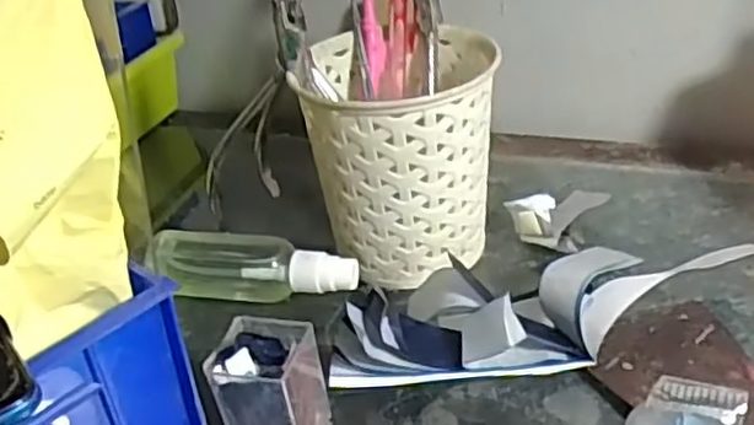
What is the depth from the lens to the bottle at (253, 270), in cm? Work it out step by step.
Edge pixels: (145, 260), (359, 277)
True span across the view ≈ 11.3 cm
Apparent span = sqrt((359 - 145)^2 + (277 - 260)^2) = 215 px
Focal length ≈ 800 px
Depth = focal length * true span / apparent span = 800 * 11.3 / 215 = 42.0 cm
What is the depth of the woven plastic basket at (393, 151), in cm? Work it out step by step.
Edge pixels: (439, 26), (439, 269)
True span across the view ≈ 12.7 cm
Apparent span = 269 - 26 = 243 px
Depth = focal length * true span / apparent span = 800 * 12.7 / 243 = 41.8 cm
